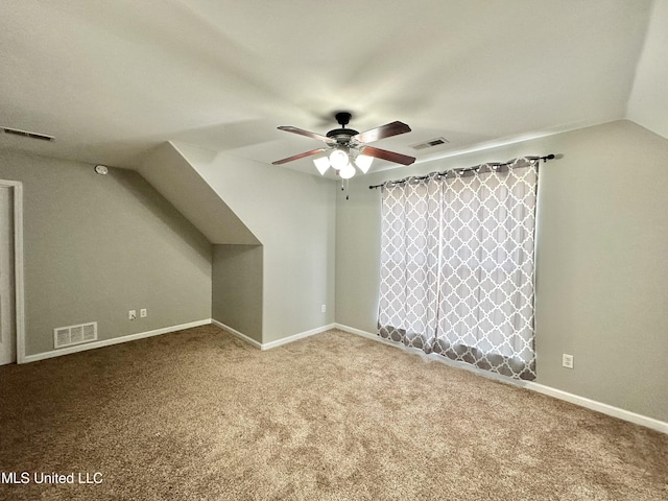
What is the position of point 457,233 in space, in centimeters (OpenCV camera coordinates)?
(136, -19, 305)

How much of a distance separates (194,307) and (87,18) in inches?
153

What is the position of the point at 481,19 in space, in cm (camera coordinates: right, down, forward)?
(64, -100, 120)

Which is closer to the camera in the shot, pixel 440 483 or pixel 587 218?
pixel 440 483

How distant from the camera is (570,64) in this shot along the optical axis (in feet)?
4.93

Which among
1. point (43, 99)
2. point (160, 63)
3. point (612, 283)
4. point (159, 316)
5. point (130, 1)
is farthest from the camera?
point (159, 316)

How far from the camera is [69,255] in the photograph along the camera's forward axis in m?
3.36

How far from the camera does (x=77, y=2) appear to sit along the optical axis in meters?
1.14

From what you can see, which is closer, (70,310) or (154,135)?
(154,135)

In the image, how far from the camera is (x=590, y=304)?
235 cm

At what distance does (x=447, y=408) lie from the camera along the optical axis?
2.35 metres

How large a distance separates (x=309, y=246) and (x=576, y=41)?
3257 millimetres

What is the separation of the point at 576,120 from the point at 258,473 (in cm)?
342

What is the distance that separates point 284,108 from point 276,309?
2475mm

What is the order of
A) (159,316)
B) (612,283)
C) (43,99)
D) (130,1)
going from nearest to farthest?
(130,1), (43,99), (612,283), (159,316)

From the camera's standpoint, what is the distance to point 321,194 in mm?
4195

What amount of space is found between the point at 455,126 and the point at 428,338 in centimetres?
228

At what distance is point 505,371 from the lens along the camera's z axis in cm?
274

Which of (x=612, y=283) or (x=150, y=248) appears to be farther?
(x=150, y=248)

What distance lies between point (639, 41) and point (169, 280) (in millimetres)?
5014

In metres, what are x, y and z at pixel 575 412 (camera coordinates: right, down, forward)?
(2.00, 1.35, 2.30)

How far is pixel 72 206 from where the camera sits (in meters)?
3.36

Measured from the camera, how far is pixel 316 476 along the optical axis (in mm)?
1665
